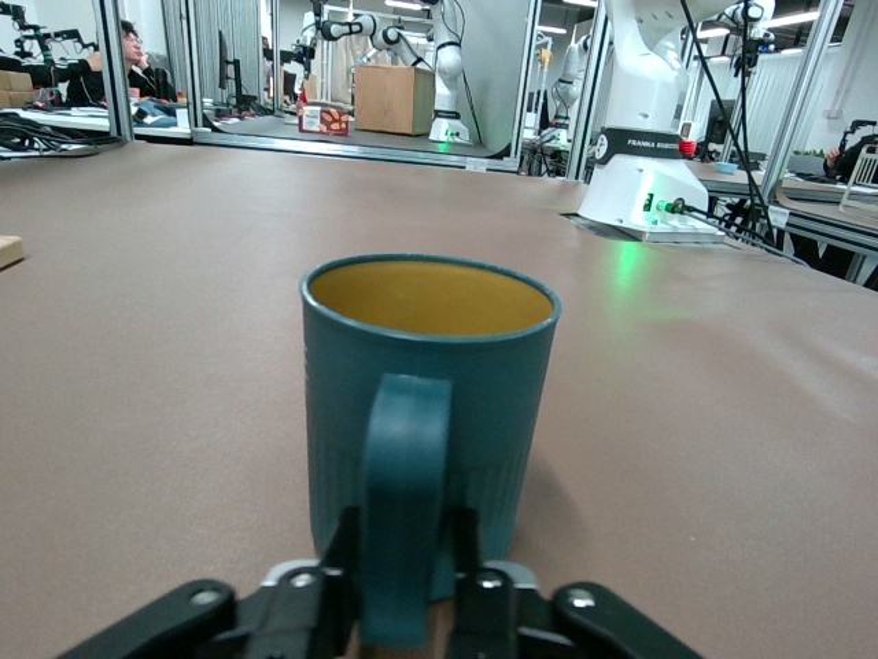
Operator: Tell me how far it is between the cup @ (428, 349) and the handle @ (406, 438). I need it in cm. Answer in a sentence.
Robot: Measured point to point, the cup @ (428, 349) and the handle @ (406, 438) are 2.5 centimetres apart.
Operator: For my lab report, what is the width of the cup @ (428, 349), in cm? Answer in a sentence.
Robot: From the image, the width of the cup @ (428, 349) is estimated at 6.7 centimetres.
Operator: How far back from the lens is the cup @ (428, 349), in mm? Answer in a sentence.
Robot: Seen from the camera, the cup @ (428, 349) lies at a depth of 132 millimetres.
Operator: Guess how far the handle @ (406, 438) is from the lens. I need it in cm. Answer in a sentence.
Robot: From the lens, the handle @ (406, 438) is about 11.7 centimetres away.
